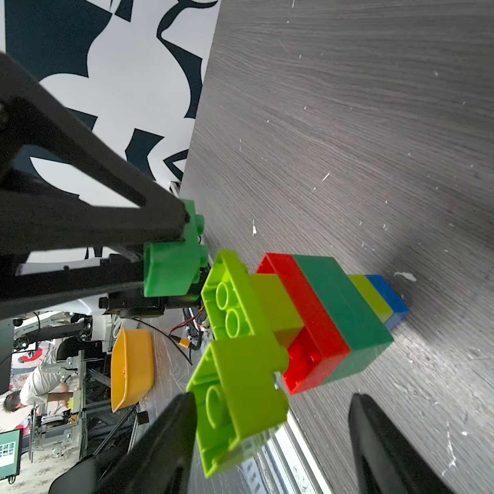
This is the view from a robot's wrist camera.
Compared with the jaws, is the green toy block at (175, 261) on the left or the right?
Left
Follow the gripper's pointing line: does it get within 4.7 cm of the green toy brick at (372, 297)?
Nope
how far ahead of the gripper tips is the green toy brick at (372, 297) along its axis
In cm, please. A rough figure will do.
8 cm
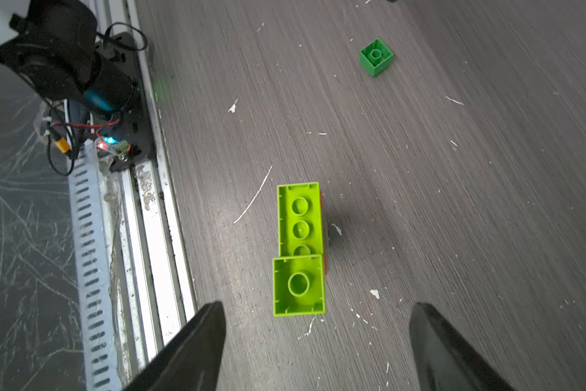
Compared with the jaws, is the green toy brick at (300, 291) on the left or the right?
Left
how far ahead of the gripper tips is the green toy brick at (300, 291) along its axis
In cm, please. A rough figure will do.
6 cm
